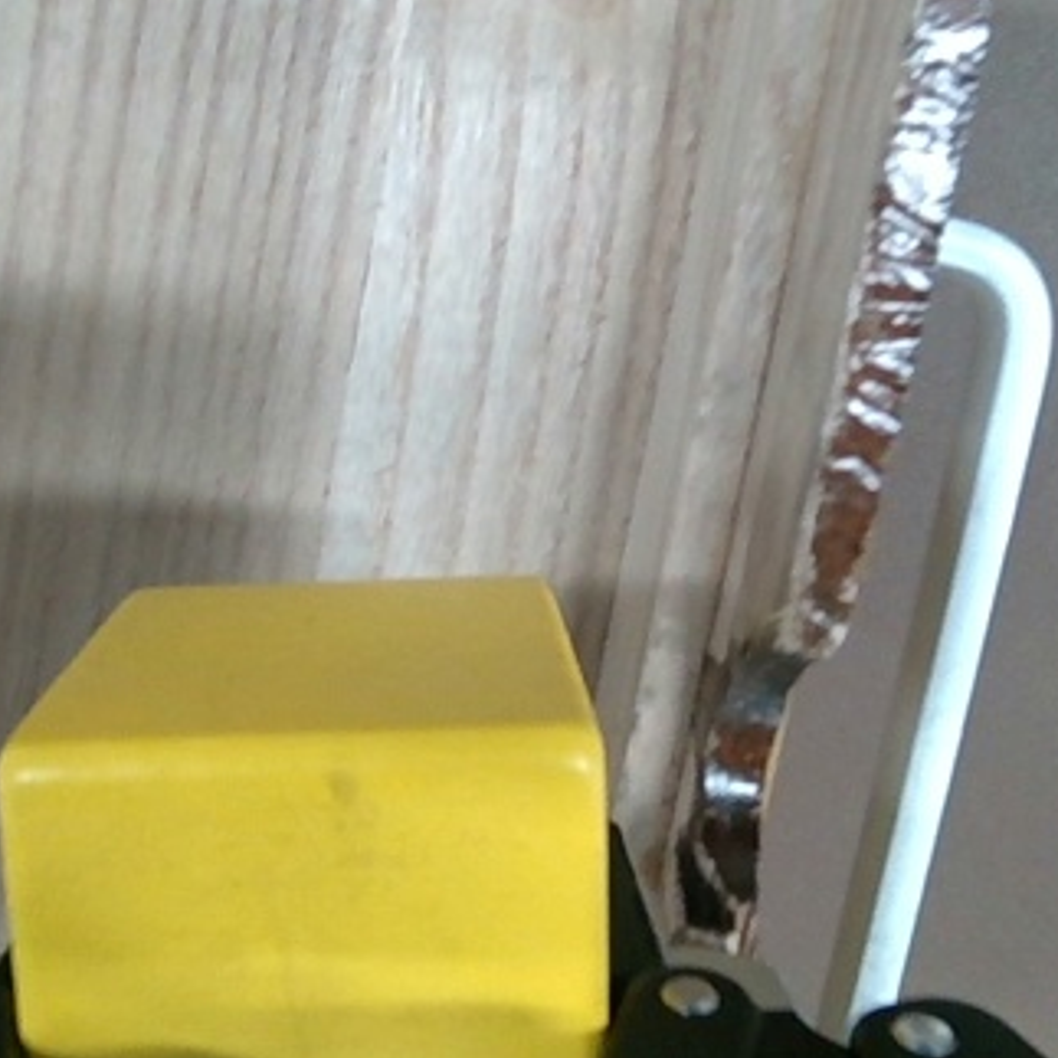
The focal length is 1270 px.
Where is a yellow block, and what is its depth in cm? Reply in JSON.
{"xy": [306, 810], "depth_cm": 11.1}
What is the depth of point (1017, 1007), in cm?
35.6
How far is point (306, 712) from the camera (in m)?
0.117
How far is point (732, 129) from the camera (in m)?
0.196
